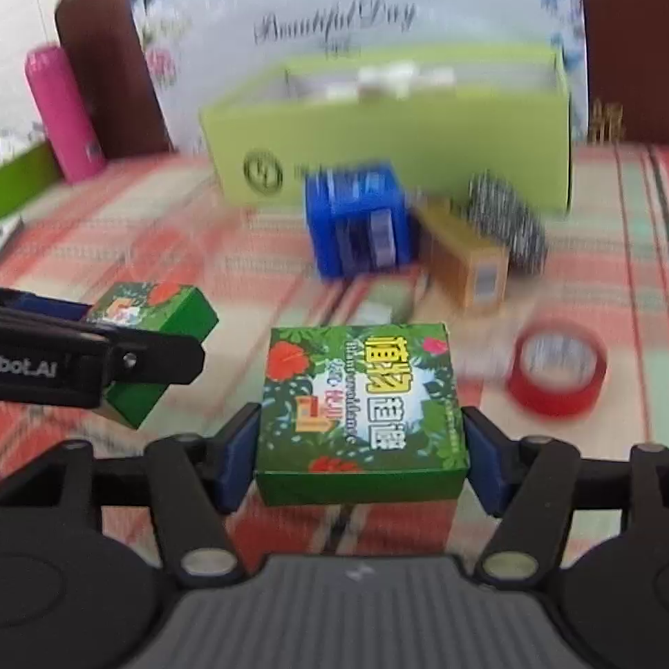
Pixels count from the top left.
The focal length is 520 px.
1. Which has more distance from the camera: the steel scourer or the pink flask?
the pink flask
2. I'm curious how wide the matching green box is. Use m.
roughly 0.051 metres
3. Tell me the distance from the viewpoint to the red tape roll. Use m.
roughly 0.218 metres
